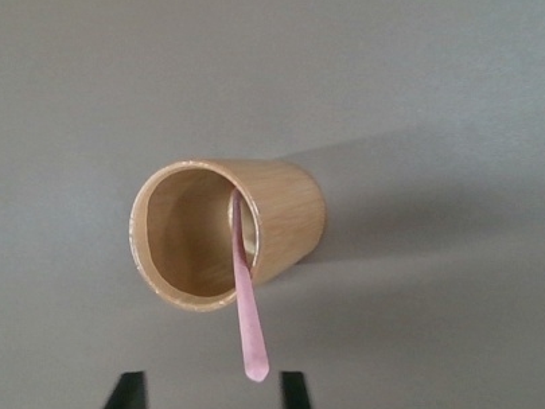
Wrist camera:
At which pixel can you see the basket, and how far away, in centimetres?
I don't see any basket in this image.
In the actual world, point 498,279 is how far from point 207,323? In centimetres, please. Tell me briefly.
In the real scene, point 498,279 and point 207,323 are separated by 22.1 cm, point to point.
